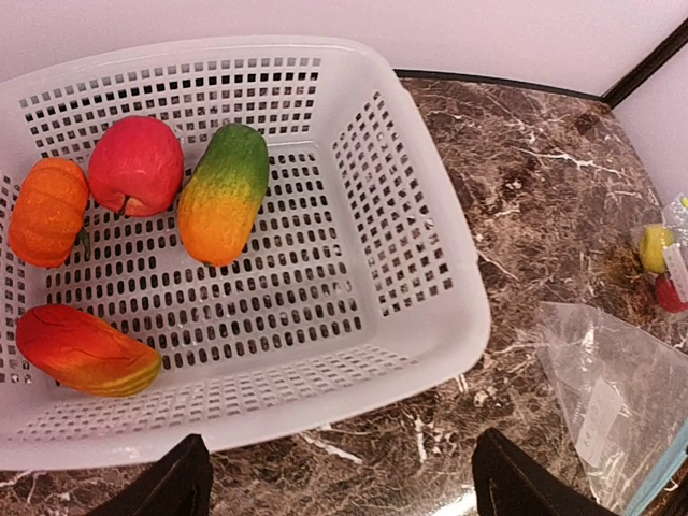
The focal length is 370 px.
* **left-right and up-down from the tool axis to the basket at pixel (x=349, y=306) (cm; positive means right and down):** 0.8, 6.8
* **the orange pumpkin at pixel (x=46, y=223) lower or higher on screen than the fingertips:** higher
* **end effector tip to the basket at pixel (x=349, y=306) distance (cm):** 20.4
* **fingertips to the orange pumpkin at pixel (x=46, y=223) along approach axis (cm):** 12.1
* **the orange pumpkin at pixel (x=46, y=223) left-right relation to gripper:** left
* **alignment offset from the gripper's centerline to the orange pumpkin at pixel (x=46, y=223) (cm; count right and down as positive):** -19.3, -3.1
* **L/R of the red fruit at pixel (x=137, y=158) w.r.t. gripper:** left
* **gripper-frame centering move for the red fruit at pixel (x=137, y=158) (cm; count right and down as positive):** -13.7, -6.1
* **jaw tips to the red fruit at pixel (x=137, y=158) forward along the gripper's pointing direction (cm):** 16.4
